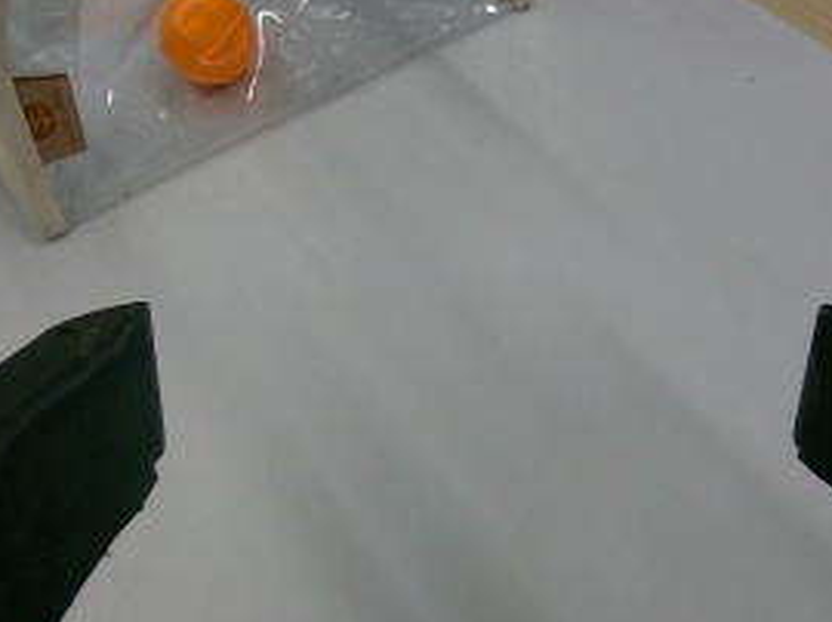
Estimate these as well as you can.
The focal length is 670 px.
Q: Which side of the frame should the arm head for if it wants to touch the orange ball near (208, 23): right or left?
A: left
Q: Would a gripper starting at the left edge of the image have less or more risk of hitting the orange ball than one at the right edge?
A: more
